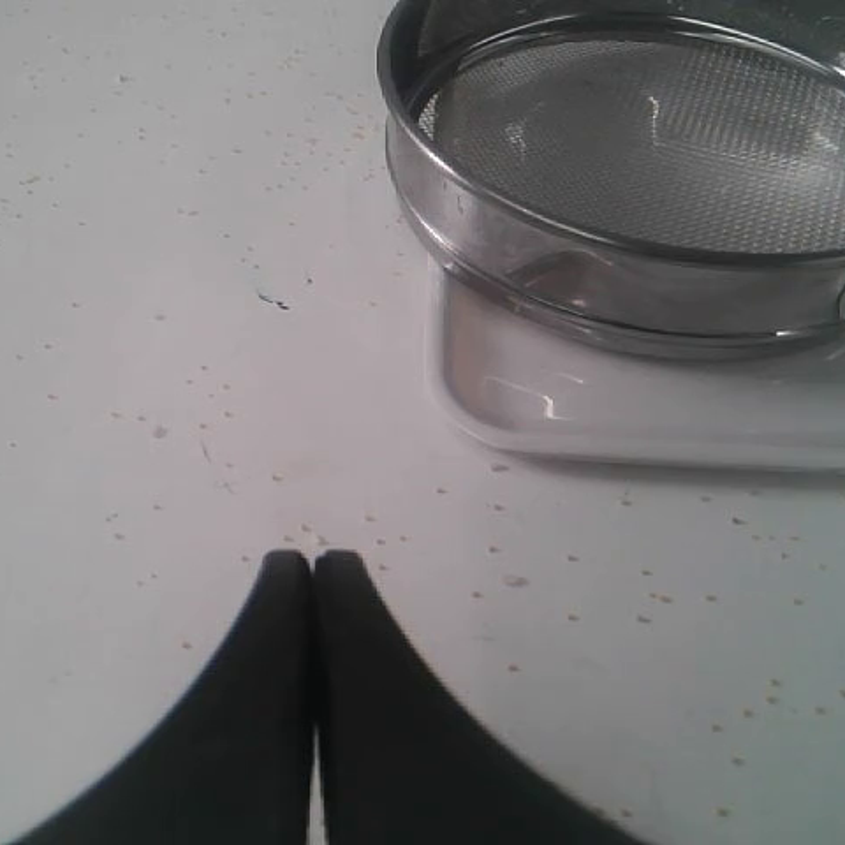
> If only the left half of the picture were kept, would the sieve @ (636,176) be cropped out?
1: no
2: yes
2
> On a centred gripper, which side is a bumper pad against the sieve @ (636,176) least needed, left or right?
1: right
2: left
2
